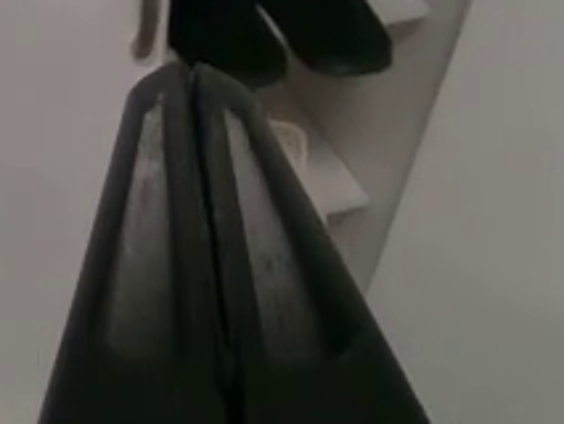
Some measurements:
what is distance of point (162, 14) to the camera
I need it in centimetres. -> Close to 49.5 centimetres.
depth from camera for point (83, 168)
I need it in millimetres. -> It's about 556 millimetres away.
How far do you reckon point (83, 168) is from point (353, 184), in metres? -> roughly 0.374 metres
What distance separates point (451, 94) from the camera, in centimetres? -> Roughly 68.8 centimetres from the viewpoint.
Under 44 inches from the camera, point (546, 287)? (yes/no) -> yes
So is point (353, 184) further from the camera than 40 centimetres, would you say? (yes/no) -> yes
